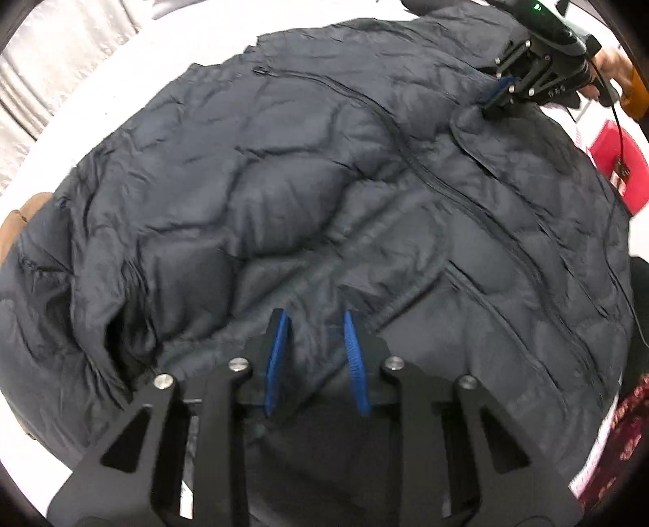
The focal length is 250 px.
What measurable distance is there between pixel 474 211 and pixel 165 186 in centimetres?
25.6

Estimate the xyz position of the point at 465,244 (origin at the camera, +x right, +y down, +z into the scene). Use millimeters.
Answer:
(107, -15, 160)

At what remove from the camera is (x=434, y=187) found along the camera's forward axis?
189 millimetres

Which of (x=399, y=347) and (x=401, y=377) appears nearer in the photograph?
(x=401, y=377)

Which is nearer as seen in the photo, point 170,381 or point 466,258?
point 170,381

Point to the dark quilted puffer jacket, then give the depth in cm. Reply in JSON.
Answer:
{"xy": [325, 195], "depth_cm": 17.6}

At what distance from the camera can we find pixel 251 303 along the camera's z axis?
6.59 inches

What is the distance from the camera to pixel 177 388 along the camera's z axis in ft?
0.220

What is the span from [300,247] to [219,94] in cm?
20.5

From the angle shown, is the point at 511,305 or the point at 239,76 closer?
the point at 511,305

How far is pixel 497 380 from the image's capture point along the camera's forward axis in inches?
4.71

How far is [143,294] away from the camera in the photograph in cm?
14.8

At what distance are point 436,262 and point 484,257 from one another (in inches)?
1.58

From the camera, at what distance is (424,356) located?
13.8 cm

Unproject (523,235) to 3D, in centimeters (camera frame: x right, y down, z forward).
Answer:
(16.9, -2.4, 15.4)

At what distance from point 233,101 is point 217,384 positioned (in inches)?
9.94

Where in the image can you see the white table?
(122, 101)

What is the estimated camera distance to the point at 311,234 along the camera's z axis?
176mm

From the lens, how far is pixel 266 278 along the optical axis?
0.168 metres
